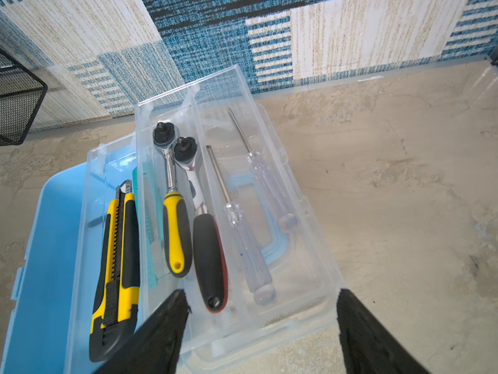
From the camera's view, the hand is located, with respect to the yellow-handled ratchet seen at x=173, y=210, on the right.
Direction to move the gripper sideways, away from the red-black-handled ratchet seen at x=208, y=259: right.
